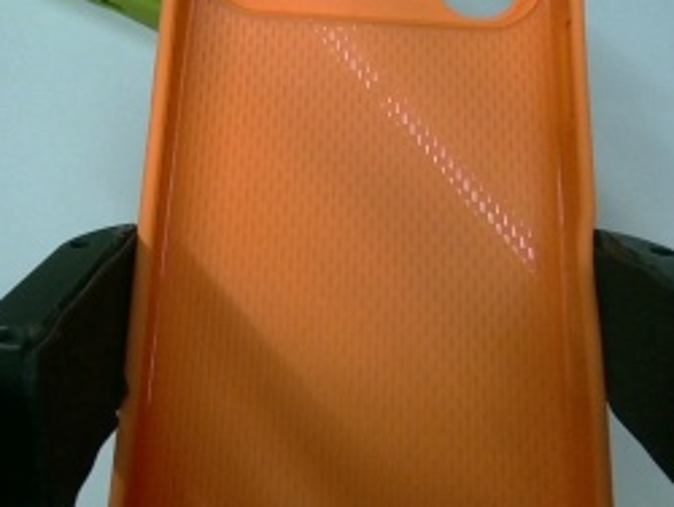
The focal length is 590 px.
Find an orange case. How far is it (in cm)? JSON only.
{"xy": [368, 381], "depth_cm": 8.4}
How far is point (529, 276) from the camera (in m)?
0.088
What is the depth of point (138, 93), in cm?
18.8
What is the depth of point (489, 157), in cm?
9.3
